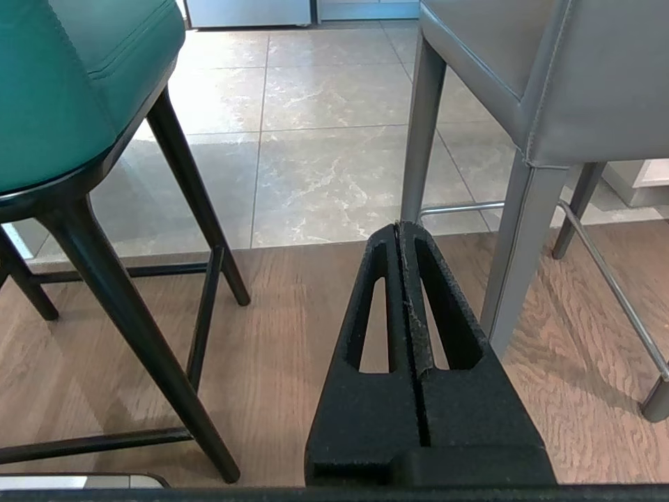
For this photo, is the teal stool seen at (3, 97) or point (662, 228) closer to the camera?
the teal stool seen at (3, 97)
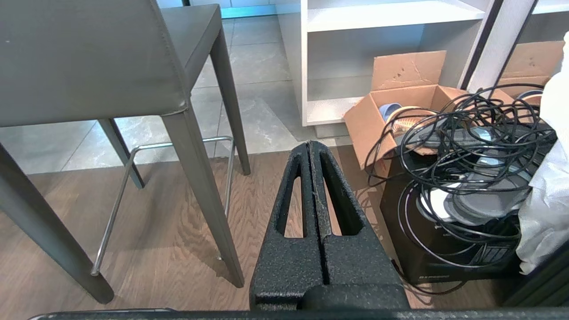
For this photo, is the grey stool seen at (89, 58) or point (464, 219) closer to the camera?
the grey stool seen at (89, 58)
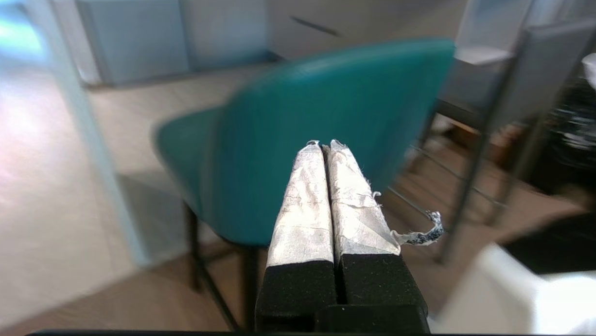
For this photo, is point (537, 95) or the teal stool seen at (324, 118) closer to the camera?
the teal stool seen at (324, 118)
